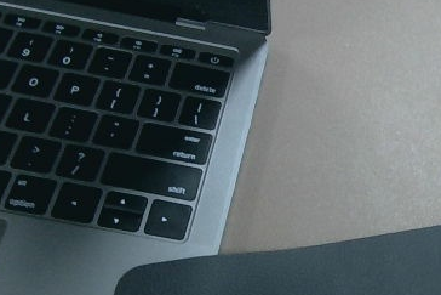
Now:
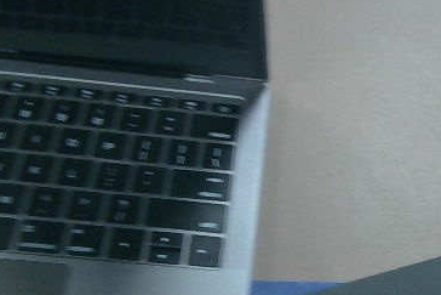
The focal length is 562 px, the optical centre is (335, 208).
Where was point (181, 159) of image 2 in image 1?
[155, 112]
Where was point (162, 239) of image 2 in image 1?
[121, 202]
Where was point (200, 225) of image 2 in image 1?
[167, 189]
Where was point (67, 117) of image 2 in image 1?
[30, 52]
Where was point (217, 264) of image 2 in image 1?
[181, 236]
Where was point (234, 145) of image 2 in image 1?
[220, 101]
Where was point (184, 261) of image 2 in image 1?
[143, 229]
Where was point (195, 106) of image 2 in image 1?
[181, 53]
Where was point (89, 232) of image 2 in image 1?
[35, 185]
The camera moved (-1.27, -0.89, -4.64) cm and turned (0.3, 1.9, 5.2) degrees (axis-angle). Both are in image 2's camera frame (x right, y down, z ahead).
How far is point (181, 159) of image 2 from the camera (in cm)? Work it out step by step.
Same point in image 1: (155, 112)
Lens distortion: small
Without the rotation = (155, 112) rotated by (-0.3, -1.9, -5.2) degrees = (126, 132)
Shift in x = 126 - 181 = -55 px
Pixels from centre = 126 - 335 = -209 px
Depth = (focal length × move right - pixels from centre × move ahead) / shift = (562 × (-1.27) - (-209) × (-4.64)) / (-55) = (-713.74 - 969.76) / (-55) = -1683.5 / (-55) = 30.6 cm
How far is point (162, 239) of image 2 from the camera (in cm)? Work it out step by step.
Same point in image 1: (121, 202)
Lens distortion: small
Without the rotation = (121, 202) rotated by (-0.3, -1.9, -5.2) degrees = (100, 225)
Shift in x = 100 - 162 = -62 px
Pixels from centre = 100 - 335 = -235 px
Depth = (focal length × move right - pixels from centre × move ahead) / shift = (562 × (-1.27) - (-235) × (-4.64)) / (-62) = (-713.74 - 1090.4) / (-62) = -1804.14 / (-62) = 29.1 cm
